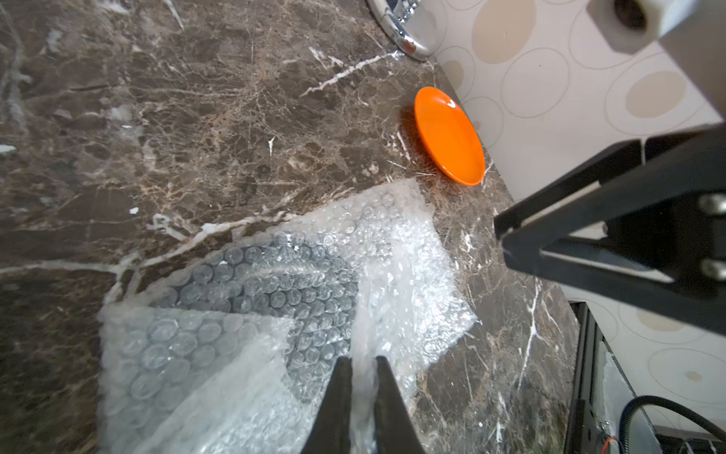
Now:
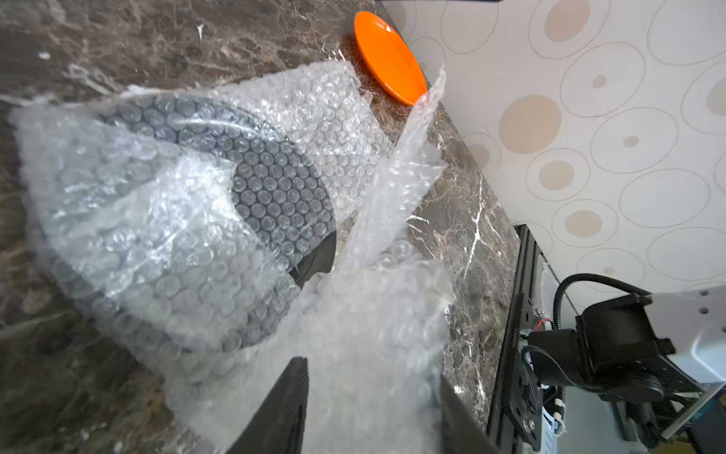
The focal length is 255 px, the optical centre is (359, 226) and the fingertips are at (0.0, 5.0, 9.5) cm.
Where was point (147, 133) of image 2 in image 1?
[215, 304]
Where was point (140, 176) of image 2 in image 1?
[203, 363]
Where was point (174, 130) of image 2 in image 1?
[239, 288]
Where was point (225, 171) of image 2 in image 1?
[281, 333]
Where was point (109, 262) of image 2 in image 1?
out of view
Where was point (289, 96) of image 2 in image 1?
[353, 225]
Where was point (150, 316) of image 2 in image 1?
out of view
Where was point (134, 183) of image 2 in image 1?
[197, 374]
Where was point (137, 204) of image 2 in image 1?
[197, 406]
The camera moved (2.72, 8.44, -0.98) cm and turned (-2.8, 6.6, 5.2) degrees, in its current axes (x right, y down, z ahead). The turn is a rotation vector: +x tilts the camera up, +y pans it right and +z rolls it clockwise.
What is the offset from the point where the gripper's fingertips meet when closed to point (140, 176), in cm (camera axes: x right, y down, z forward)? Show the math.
In image 1: (203, 363)
Lens distortion: small
Without the rotation = (203, 363) rotated by (2.8, -6.6, -5.2) degrees = (178, 373)
Disparity in y = 373 − 176 = 197 px
Pixels from centre = 373 − 226 = 147 px
Depth = (focal length × move down − pixels from centre × move ahead) / disparity = (255 × 8.44 − 147 × (-0.98)) / 197 = (2152.2 − (-144.06)) / 197 = 2296.26 / 197 = 11.7 cm
Right of the camera ≈ -10.1 cm
Down from the camera ≈ -2.1 cm
Offset = (right, down, depth) − fingertips = (-10.1, -2.1, 11.7) − (0.0, 5.0, 9.5) = (-10.1, -7.1, 2.2) cm
Between the fingers? no
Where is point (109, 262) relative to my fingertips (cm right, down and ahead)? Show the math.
In image 1: out of view, so can't triangulate
Depth by eye ≈ 11.0 cm
Right of the camera ≈ -10.9 cm
Down from the camera ≈ 1.4 cm
Offset = (right, down, depth) − fingertips = (-10.9, 1.4, 11.0) − (0.0, 5.0, 9.5) = (-10.9, -3.6, 1.5) cm
Between the fingers? no
